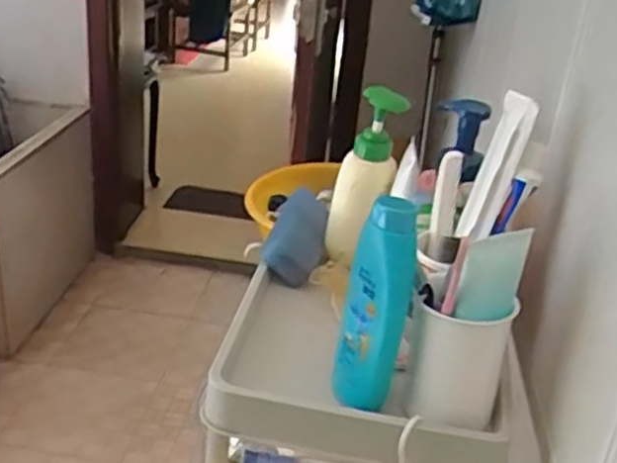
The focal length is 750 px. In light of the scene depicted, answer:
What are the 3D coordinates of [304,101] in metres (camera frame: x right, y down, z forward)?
(-0.009, -0.262, 1.508)

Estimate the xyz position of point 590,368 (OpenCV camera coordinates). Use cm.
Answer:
(18.6, 9.0, 49.8)

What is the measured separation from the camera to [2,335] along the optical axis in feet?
6.664

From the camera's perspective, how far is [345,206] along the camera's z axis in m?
0.703

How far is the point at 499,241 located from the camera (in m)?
0.509

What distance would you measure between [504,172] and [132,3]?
6.546ft

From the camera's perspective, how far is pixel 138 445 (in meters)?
1.725

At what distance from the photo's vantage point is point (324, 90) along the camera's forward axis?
90.36 inches

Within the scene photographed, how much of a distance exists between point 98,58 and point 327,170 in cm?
116.9

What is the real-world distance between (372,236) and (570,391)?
6.91 inches

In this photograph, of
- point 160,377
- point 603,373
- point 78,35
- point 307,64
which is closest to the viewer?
point 603,373

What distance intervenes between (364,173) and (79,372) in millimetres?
1537

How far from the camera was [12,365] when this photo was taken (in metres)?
2.029

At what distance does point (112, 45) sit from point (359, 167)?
5.639 feet

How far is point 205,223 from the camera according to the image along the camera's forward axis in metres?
2.691

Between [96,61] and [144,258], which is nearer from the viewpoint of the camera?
[96,61]

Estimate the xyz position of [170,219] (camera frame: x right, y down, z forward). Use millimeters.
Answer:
(-517, -46, 2790)

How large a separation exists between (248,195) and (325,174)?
0.148m

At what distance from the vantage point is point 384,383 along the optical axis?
22.57 inches

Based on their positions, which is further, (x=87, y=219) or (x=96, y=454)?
(x=87, y=219)

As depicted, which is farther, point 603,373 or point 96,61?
point 96,61

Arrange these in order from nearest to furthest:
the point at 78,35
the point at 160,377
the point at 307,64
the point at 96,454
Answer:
the point at 307,64
the point at 96,454
the point at 160,377
the point at 78,35

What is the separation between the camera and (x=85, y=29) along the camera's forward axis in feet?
7.302
